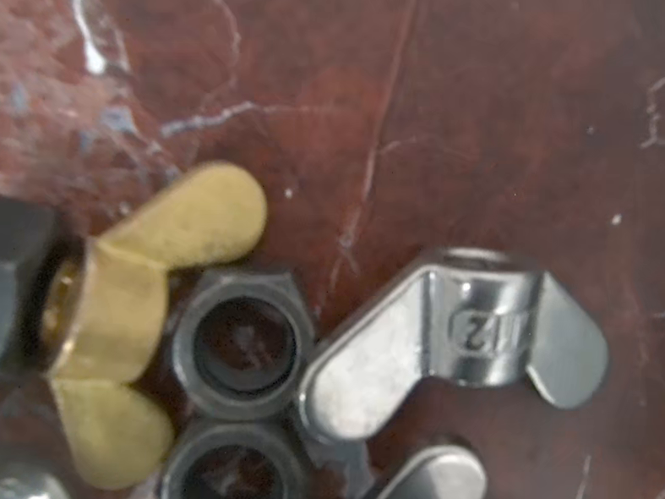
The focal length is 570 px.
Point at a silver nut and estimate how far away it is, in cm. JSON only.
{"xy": [246, 331], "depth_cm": 9.3}
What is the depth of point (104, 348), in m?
0.07
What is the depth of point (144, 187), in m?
0.09
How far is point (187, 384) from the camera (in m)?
0.08
